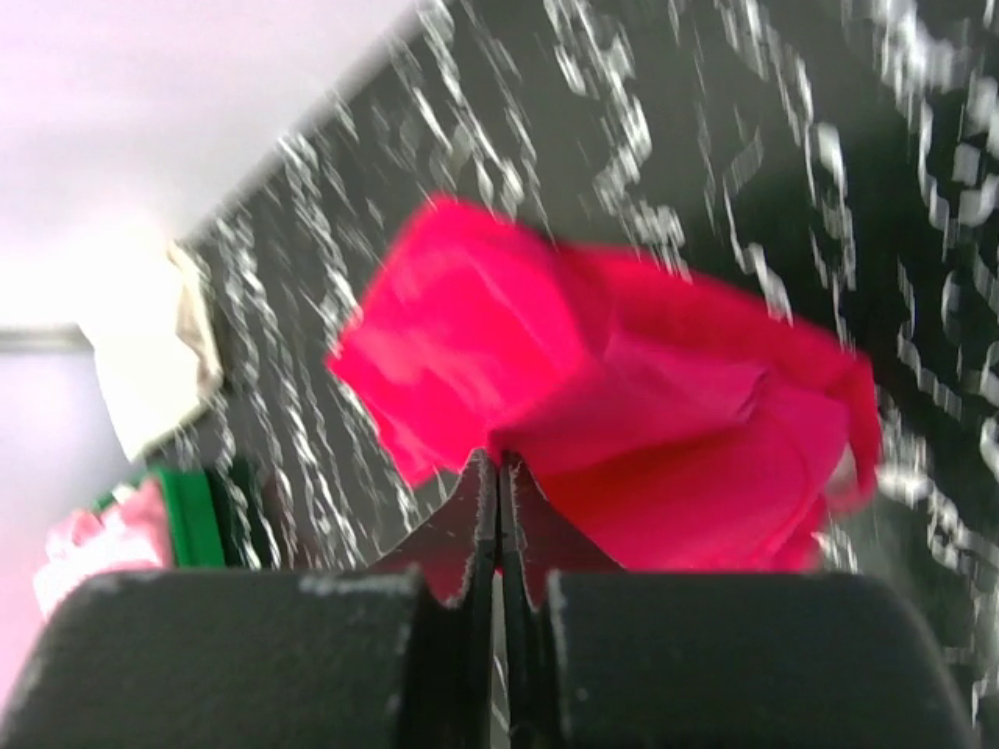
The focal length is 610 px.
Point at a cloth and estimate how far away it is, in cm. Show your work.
Pixel: (127, 537)
Endpoints: (39, 572), (168, 519)
Apparent size = sqrt((168 - 39)**2 + (572 - 519)**2) = 139 px
True size ~ 17.3 cm
Depth = focal length * true size / apparent size = 610 * 17.3 / 139 = 75.9 cm
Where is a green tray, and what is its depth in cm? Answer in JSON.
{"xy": [184, 490], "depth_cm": 75.9}
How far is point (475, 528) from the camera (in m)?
0.095
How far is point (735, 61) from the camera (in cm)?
37.3
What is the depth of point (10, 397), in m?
0.851
